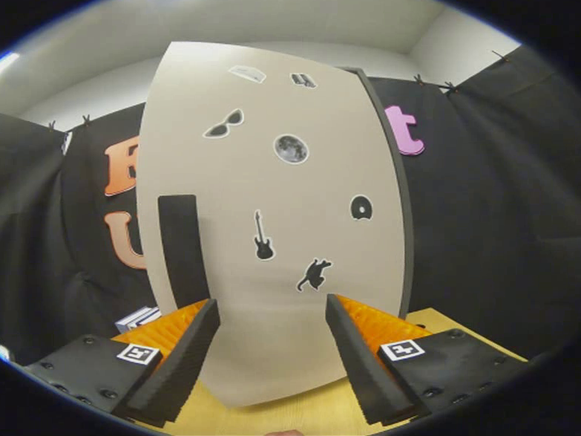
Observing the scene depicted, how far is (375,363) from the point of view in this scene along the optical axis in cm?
7.8

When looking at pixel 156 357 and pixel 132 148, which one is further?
pixel 132 148

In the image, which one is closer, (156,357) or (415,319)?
(156,357)

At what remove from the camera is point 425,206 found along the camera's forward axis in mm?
841

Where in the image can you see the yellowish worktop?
(296,411)

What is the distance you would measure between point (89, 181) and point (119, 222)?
0.877 feet

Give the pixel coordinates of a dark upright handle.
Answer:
(183, 250)

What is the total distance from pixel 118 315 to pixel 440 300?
132.5 cm

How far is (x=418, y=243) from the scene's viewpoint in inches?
33.15

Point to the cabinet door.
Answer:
(274, 239)

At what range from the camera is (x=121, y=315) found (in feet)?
2.343

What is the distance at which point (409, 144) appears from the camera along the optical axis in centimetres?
84.8

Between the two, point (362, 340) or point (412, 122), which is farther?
point (412, 122)

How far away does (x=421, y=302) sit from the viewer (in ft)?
2.774

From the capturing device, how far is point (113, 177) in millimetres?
716

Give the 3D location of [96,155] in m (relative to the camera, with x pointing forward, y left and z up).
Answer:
(0.720, 0.771, 0.293)

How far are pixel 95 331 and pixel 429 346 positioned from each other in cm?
111.8

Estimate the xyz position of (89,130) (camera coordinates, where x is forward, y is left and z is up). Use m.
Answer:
(0.723, 0.866, 0.447)

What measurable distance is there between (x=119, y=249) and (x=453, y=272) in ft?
4.311

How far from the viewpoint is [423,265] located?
84.2 cm
